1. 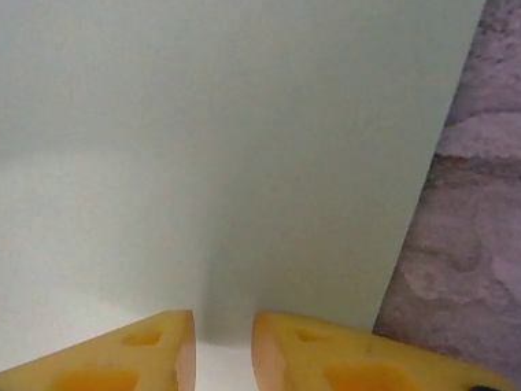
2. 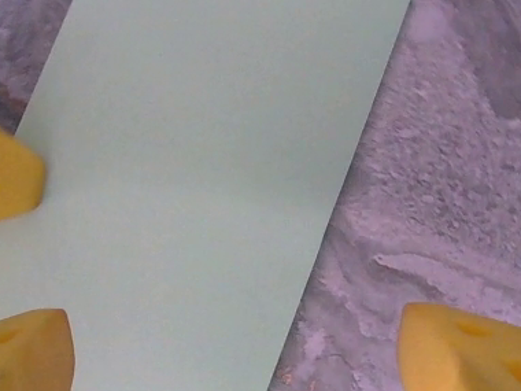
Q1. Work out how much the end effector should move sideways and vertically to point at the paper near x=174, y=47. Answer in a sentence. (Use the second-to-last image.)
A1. Pointing the fingers straight at the paper near x=174, y=47 calls for a shift of 0.9 centimeters to the left and 5.0 centimeters up.

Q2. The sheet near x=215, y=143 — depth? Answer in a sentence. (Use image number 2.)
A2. Relative to the camera, the sheet near x=215, y=143 sits at a depth of 18.4 centimeters.

